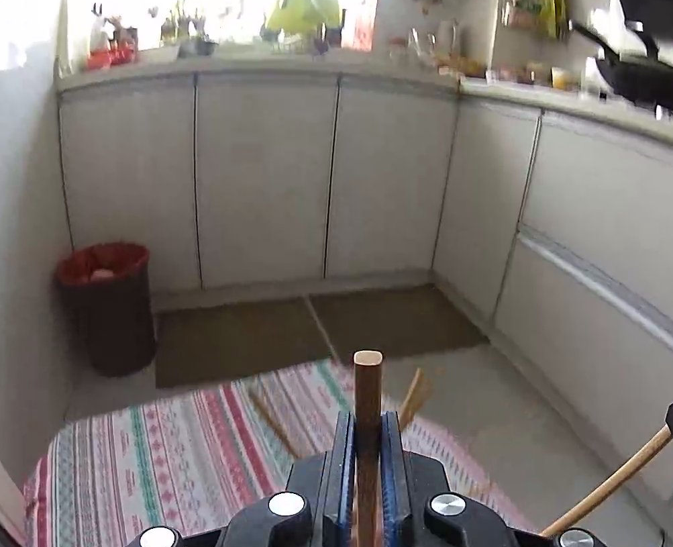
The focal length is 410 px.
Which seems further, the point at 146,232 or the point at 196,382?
the point at 146,232

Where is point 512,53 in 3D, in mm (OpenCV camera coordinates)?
(701, -941, 1435)

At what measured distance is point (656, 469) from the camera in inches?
23.64

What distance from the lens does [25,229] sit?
73.5 centimetres

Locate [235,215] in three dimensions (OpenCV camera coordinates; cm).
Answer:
(-30.3, -17.6, 121.0)

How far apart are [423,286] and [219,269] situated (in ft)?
2.493

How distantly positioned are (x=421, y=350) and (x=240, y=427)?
767 mm

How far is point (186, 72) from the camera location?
0.979 meters

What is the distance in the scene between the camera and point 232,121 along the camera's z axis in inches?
42.66

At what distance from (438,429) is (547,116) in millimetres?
800

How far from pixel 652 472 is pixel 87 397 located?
1373 mm

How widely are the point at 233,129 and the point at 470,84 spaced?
2.362ft

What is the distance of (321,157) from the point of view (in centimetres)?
121.1

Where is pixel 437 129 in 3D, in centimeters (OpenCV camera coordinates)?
(32.0, -47.9, 127.1)

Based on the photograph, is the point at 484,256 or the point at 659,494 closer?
the point at 659,494

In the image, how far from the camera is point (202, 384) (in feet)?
3.301

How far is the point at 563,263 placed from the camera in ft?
2.927

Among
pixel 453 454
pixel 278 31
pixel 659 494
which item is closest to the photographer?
pixel 453 454

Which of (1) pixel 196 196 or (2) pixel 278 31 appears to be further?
(2) pixel 278 31

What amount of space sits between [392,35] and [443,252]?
3.275 feet

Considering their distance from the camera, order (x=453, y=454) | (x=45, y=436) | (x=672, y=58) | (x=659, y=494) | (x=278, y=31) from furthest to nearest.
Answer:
(x=278, y=31) > (x=672, y=58) > (x=45, y=436) > (x=659, y=494) > (x=453, y=454)

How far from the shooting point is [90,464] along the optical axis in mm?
452

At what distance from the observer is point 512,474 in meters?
0.776
